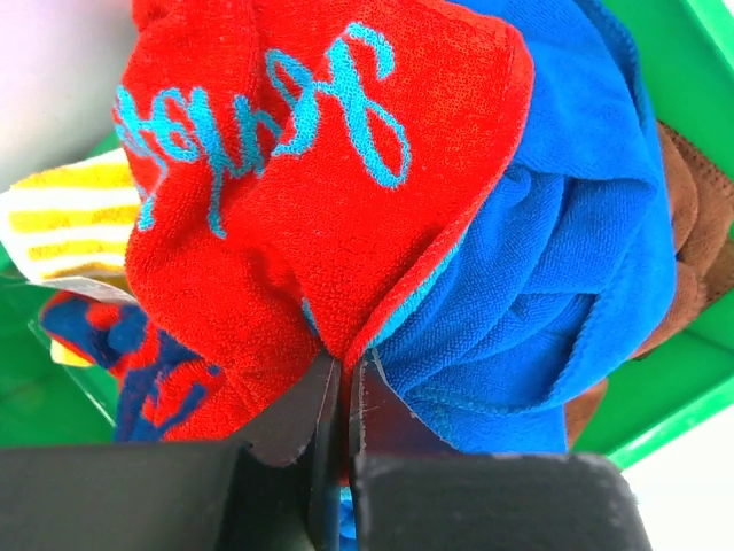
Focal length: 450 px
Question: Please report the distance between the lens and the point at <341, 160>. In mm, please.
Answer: 128 mm

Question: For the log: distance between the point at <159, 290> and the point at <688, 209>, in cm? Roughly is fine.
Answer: 22 cm

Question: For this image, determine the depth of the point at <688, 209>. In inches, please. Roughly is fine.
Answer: 8 in

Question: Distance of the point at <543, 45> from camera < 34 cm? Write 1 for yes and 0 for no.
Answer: 1

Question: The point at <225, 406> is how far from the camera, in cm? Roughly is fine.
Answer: 14 cm

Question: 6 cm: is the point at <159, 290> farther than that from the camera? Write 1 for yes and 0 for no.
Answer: 1

